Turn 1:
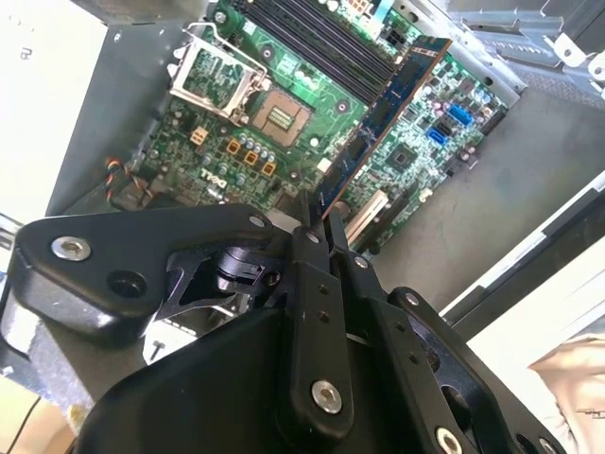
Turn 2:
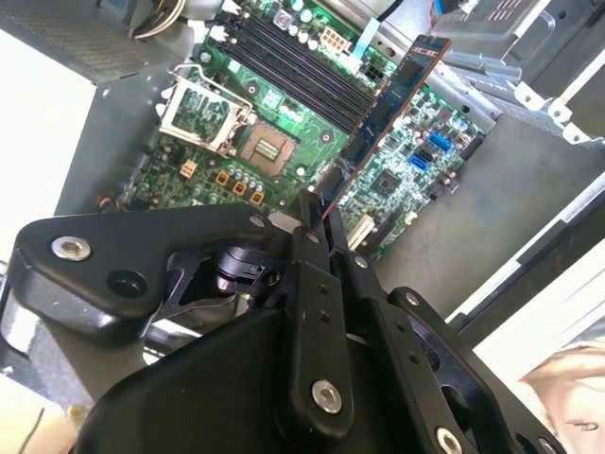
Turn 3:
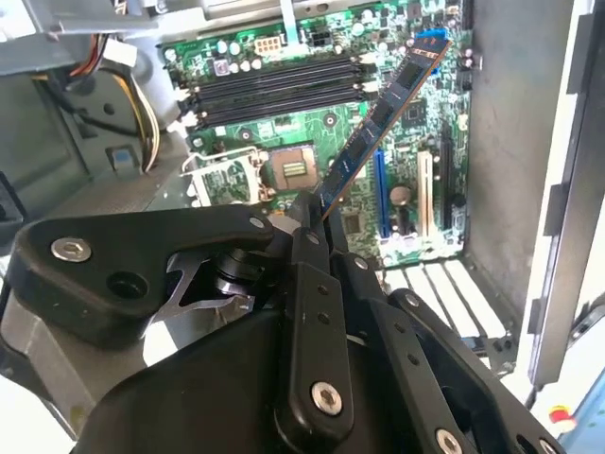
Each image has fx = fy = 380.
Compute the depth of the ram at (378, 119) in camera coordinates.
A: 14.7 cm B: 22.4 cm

A

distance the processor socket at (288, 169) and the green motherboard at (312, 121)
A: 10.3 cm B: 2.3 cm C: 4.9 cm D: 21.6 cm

C

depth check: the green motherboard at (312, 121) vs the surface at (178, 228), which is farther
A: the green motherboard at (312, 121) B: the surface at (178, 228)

A

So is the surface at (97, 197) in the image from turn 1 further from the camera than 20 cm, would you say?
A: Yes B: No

A

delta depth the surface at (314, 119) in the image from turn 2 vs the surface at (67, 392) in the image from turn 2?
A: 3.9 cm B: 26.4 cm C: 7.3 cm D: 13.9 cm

B

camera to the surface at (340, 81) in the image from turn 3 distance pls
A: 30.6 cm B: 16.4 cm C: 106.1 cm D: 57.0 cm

A

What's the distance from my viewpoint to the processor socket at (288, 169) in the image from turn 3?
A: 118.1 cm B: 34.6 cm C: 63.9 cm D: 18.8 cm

B

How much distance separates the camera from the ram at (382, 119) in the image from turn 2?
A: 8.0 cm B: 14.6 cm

B

